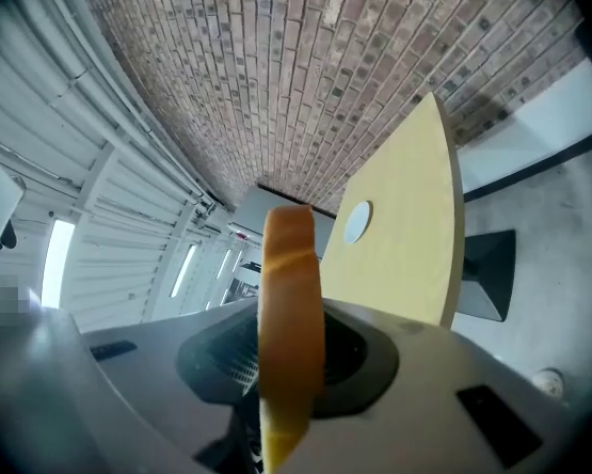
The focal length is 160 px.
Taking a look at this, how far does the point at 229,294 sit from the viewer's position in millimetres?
4109

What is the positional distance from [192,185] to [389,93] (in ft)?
9.077

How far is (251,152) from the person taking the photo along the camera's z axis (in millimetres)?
1274

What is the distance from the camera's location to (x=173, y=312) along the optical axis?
375.1cm

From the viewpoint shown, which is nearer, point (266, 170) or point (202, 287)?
point (266, 170)

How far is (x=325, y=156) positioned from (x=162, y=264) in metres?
3.688

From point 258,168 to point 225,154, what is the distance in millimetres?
385

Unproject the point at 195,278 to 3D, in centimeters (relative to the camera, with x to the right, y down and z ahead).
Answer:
(-297.1, 127.6, 428.8)

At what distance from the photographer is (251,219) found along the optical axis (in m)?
1.812

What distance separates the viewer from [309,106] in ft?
2.195

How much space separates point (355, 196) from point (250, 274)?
405.1 centimetres

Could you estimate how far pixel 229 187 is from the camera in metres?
2.483

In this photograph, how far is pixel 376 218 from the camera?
1.455 ft

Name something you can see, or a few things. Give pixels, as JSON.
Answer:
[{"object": "bread", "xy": [289, 327]}]

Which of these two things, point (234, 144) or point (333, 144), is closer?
point (333, 144)

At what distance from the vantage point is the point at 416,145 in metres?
0.328

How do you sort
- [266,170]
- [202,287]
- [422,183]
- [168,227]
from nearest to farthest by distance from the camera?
[422,183], [266,170], [168,227], [202,287]

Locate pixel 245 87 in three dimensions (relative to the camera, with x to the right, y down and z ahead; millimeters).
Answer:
(-263, -800, 631)
